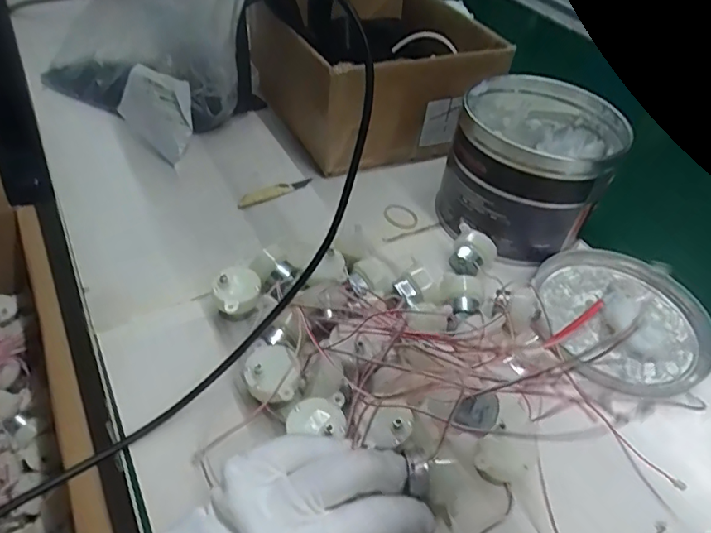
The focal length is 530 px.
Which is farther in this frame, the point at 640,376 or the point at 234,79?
the point at 234,79

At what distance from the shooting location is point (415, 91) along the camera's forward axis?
45.6cm

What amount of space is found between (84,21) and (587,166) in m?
0.531

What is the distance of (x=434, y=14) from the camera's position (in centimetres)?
55.0

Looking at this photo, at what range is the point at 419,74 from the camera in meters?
0.446

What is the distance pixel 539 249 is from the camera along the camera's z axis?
1.358 feet

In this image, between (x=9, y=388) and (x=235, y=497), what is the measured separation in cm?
38.0

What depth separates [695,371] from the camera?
36.2 cm

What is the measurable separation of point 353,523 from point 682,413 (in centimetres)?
23.6

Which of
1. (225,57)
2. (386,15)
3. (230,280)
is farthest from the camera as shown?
(386,15)

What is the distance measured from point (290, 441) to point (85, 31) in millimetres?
510

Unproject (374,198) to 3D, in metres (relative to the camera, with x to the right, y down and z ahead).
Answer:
(0.017, -0.060, 0.463)

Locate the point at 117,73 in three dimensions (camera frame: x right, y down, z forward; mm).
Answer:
(-234, -190, 520)

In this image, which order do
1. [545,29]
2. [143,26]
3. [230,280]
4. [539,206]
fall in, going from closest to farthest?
[230,280] < [539,206] < [143,26] < [545,29]

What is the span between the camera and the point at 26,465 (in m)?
0.450

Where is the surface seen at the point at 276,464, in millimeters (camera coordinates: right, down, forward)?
(-37, 93, 248)

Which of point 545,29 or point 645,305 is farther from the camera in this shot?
point 545,29

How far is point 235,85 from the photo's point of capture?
504 millimetres

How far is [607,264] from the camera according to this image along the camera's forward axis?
1.412 feet

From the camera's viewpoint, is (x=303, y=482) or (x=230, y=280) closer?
(x=303, y=482)

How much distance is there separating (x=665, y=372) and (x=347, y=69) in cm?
32.1

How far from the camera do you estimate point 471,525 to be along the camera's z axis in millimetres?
276

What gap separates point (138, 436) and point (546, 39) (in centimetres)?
136.9
